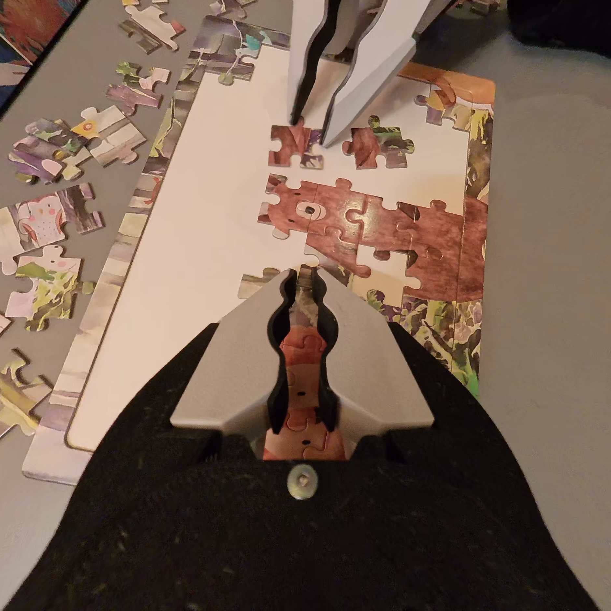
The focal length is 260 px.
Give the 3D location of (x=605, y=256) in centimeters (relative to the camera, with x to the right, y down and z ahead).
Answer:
(19.3, -3.2, 16.8)

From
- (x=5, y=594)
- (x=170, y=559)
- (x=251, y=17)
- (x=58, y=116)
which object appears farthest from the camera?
(x=251, y=17)

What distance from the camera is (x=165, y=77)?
0.575 ft

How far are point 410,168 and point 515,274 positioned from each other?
9.5 centimetres

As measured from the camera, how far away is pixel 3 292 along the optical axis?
0.142 m

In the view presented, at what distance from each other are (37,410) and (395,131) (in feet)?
0.861

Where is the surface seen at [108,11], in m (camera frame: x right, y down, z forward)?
(-0.138, -0.207, 0.183)

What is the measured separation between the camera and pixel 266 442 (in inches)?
5.30

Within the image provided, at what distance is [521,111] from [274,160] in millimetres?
184

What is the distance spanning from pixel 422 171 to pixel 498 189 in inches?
2.05

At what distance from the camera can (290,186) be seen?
0.542 feet

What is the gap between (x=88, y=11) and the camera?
0.596 feet

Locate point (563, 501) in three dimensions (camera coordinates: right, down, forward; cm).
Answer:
(13.4, 10.1, 13.7)

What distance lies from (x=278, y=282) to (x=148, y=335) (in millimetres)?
80

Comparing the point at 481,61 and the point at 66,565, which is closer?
the point at 66,565

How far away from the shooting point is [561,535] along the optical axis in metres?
0.134

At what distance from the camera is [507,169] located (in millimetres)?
177

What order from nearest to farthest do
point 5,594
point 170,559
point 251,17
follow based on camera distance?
point 170,559, point 5,594, point 251,17

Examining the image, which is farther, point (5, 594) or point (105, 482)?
point (5, 594)

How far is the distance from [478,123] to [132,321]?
0.849 feet

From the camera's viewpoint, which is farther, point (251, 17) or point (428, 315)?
point (251, 17)

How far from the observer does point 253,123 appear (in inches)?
6.80

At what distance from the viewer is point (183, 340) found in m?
0.143
